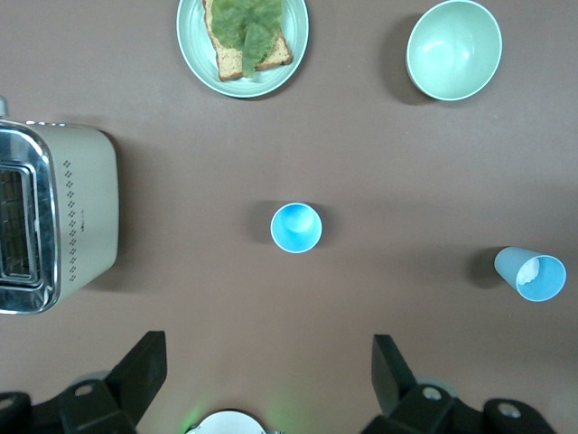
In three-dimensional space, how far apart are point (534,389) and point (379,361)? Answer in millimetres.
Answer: approx. 747 mm
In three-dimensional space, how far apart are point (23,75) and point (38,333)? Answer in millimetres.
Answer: approx. 468 mm
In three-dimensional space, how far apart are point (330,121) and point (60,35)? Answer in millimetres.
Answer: approx. 454 mm
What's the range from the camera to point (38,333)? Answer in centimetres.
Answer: approx. 66.9 cm
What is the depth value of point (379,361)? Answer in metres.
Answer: approx. 0.136 m
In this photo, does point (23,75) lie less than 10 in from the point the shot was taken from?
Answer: no
